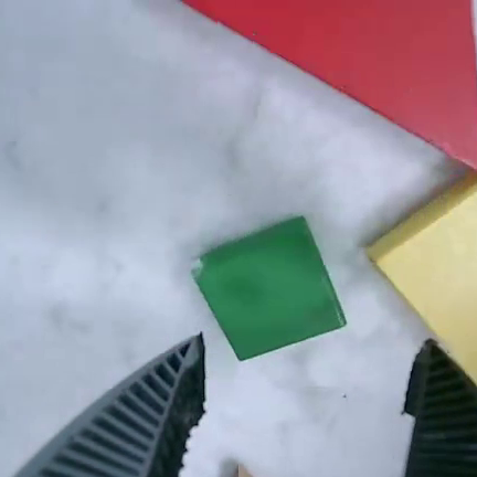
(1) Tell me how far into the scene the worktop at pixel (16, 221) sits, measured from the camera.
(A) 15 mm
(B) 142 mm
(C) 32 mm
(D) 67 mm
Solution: B
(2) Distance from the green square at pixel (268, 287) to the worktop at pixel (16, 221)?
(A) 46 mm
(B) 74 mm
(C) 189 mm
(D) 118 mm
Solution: B
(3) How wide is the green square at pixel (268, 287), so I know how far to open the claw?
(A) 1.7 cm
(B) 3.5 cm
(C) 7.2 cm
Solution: B
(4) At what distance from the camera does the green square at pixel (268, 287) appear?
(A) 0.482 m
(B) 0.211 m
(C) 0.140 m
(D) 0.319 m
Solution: C
